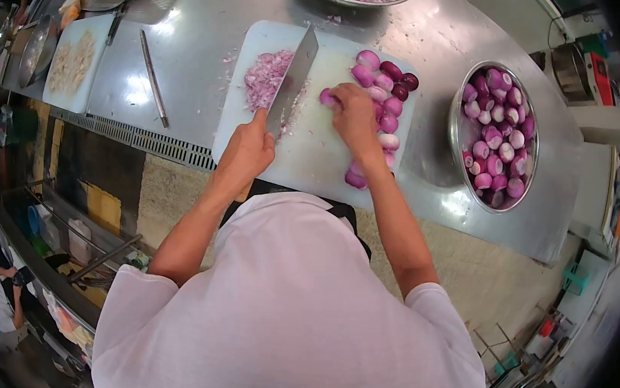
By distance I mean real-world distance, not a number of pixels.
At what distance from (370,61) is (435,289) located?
428 mm

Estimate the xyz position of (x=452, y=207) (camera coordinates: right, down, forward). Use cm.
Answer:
(38.3, 3.8, 54.1)

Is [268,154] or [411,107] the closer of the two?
[268,154]

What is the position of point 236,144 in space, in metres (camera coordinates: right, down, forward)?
(-0.105, -0.071, 0.319)

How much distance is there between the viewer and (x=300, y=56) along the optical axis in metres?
0.36

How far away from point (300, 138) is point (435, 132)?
328 millimetres

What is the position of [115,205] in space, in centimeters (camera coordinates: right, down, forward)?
(-155.0, 11.1, 139.4)

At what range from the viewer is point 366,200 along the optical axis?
18.69 inches

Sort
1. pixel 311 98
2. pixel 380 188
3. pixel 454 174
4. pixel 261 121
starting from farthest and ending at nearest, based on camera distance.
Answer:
pixel 454 174, pixel 311 98, pixel 380 188, pixel 261 121

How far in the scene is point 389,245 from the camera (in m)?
0.39

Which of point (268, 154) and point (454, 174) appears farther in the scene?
point (454, 174)

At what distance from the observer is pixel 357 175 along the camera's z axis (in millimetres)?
451

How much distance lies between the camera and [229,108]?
17.22 inches

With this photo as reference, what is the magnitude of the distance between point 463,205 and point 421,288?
14.88 inches

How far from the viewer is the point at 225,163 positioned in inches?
12.50

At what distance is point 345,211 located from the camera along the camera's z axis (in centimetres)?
47.3

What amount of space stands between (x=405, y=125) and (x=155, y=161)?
1.56 m

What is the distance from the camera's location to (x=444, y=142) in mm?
501

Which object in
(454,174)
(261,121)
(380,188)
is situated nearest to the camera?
(261,121)

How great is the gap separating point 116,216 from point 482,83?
2289 mm

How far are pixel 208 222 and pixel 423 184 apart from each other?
0.47 m

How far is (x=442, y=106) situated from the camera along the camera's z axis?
0.48 m
